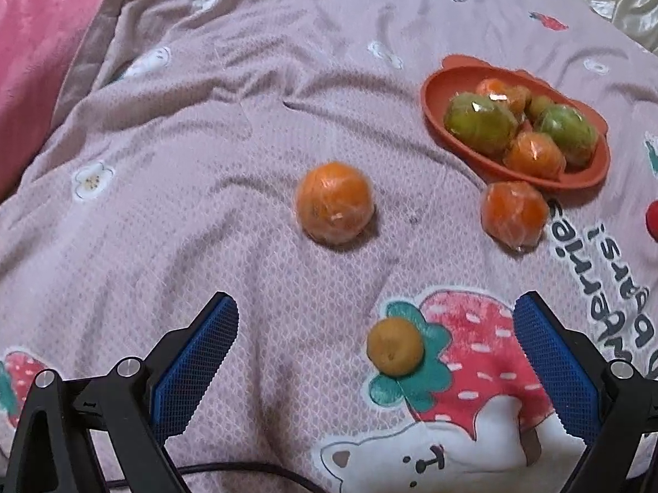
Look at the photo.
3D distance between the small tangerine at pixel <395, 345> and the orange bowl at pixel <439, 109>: 0.17 m
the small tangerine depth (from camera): 0.14 m
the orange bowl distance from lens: 0.25 m
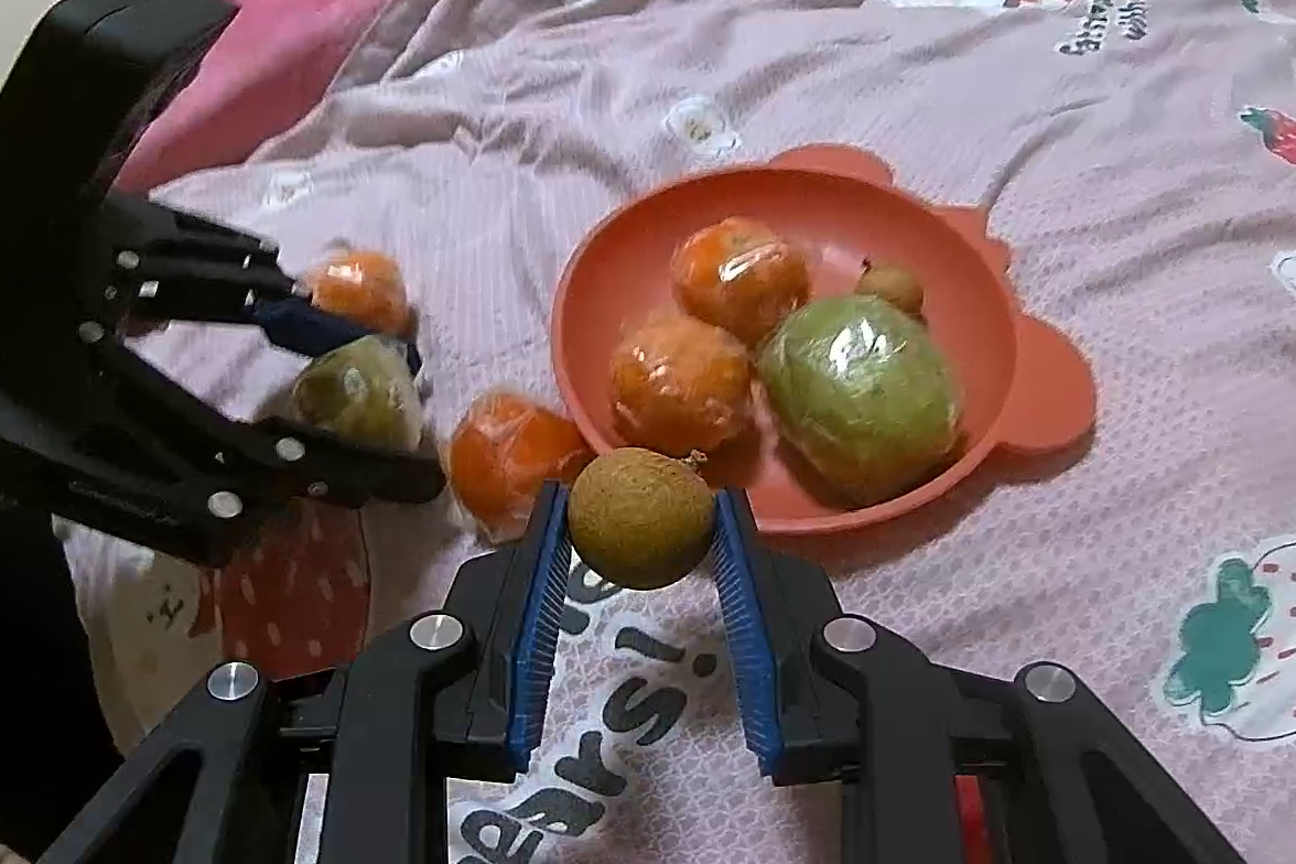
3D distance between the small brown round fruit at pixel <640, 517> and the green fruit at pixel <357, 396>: 0.11 m
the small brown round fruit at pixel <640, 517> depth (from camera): 0.11 m
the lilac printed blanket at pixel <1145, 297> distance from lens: 0.17 m
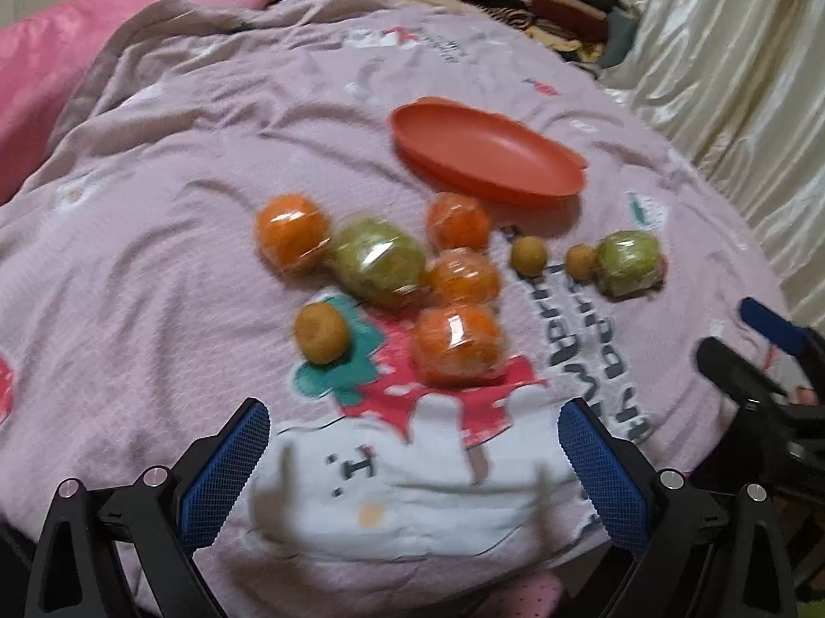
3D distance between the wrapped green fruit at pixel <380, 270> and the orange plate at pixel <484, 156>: 0.17 m
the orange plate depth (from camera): 0.27 m
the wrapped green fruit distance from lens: 0.16 m
